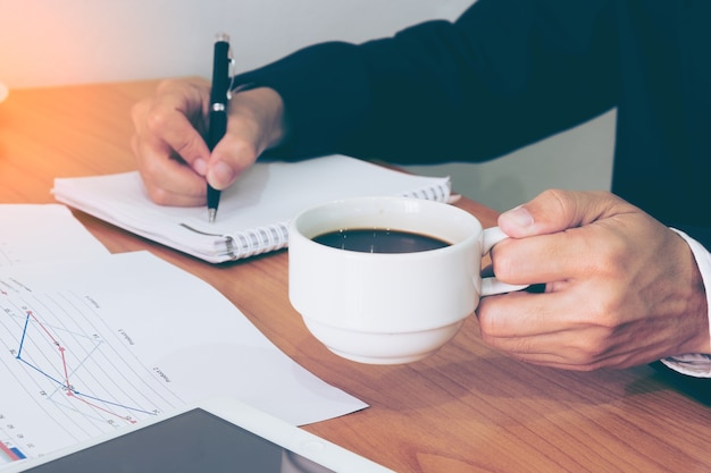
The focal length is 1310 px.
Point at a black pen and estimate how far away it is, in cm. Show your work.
Pixel: (217, 108)
Edge pixels: (210, 221), (224, 33)
Apparent size = sqrt((224 - 210)^2 + (221 - 33)^2) = 189 px
Physical size: about 11.7 cm
Depth = focal length * physical size / apparent size = 1310 * 11.7 / 189 = 81.1 cm
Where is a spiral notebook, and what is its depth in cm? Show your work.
Pixel: (241, 203)
Edge pixels: (57, 200), (449, 183)
Apparent size = sqrt((449 - 57)^2 + (200 - 183)^2) = 392 px
Physical size: about 23.3 cm
Depth = focal length * physical size / apparent size = 1310 * 23.3 / 392 = 77.9 cm
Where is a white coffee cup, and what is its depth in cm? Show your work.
Pixel: (389, 281)
Edge pixels: (289, 286), (523, 286)
Apparent size = 523 - 289 = 234 px
Physical size: about 9.6 cm
Depth = focal length * physical size / apparent size = 1310 * 9.6 / 234 = 53.7 cm
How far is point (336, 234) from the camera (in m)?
0.575
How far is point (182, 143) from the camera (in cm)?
78.1
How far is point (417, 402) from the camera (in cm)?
57.1
